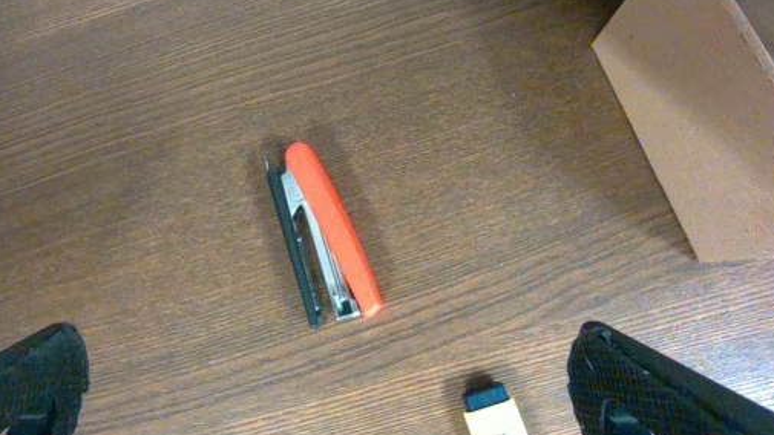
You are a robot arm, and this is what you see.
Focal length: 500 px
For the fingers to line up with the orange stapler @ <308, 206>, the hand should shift 0.012 m left.
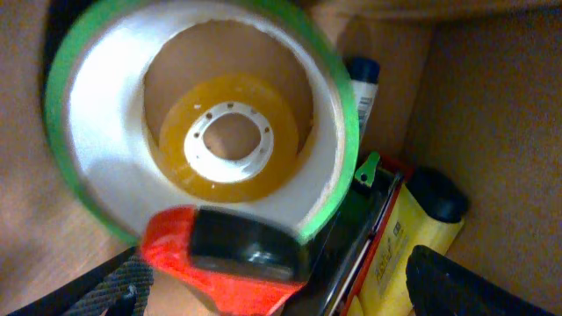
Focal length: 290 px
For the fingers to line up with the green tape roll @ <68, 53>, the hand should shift 0.055 m left.
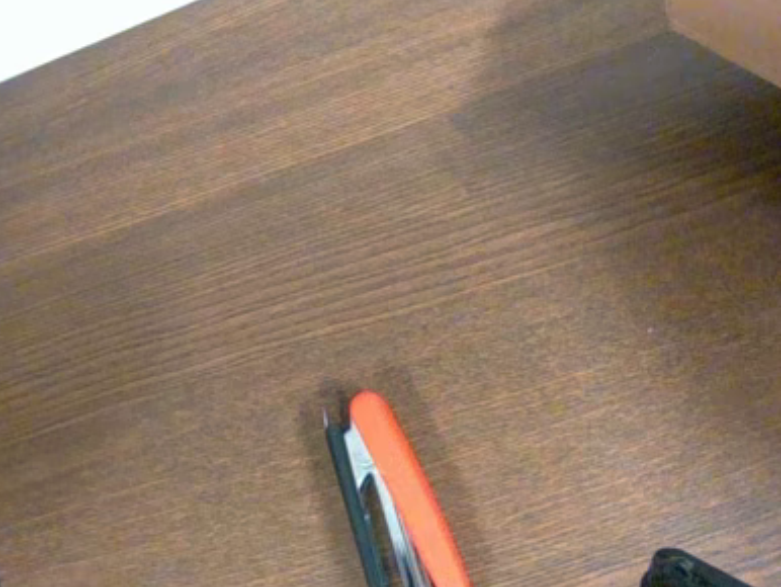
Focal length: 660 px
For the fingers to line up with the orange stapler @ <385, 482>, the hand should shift 0.026 m right.
